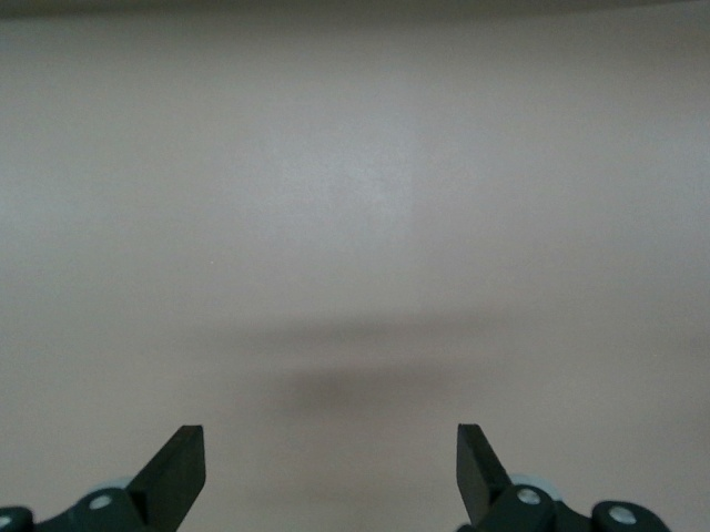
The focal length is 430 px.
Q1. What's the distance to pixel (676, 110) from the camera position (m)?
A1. It's roughly 0.558 m from the lens.

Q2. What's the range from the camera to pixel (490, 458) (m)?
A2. That's 0.124 m.

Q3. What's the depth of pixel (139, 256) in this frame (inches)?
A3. The depth is 22.6 in.

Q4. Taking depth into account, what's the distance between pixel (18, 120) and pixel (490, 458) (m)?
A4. 0.701 m

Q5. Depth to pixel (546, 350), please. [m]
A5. Somewhere near 0.583 m.

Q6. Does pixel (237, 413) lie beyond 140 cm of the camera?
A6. Nope.

